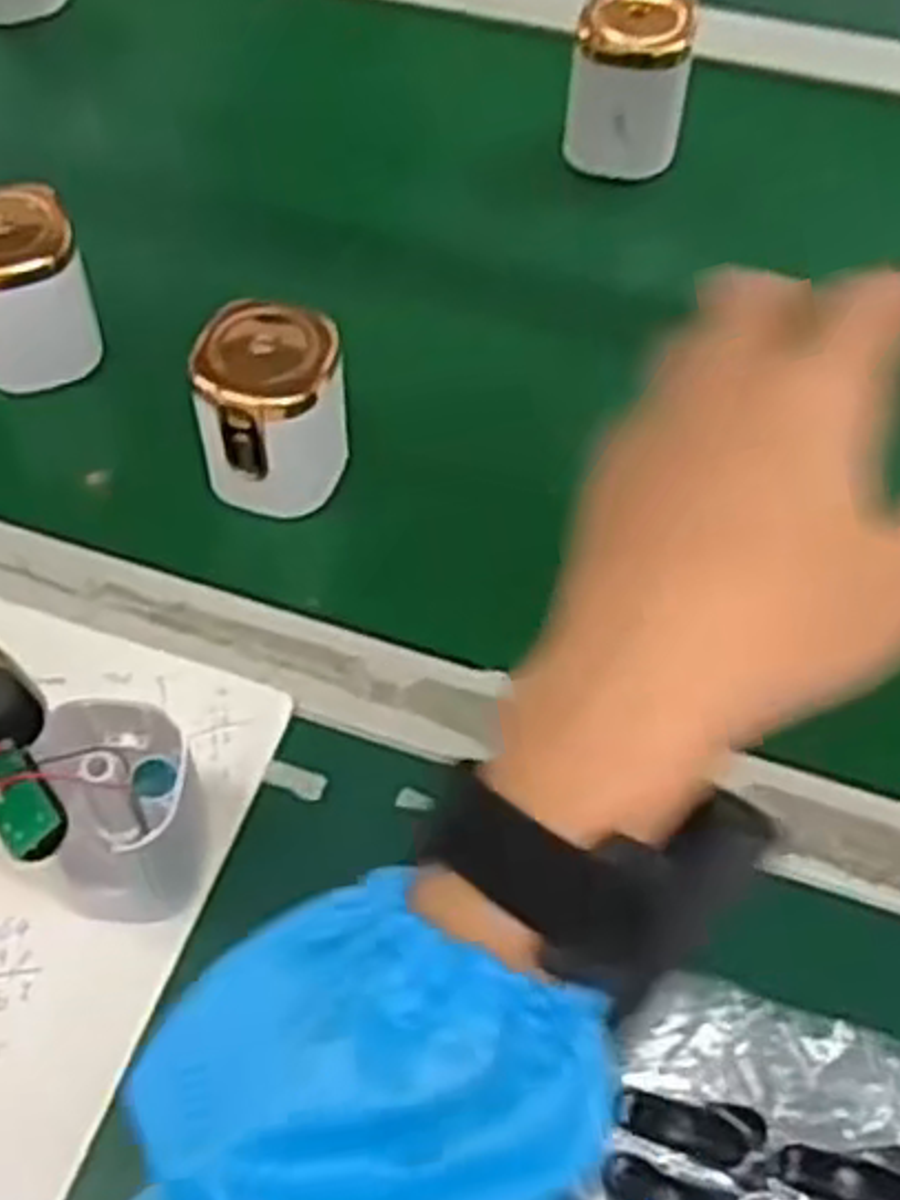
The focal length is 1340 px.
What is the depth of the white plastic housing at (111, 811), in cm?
45.4
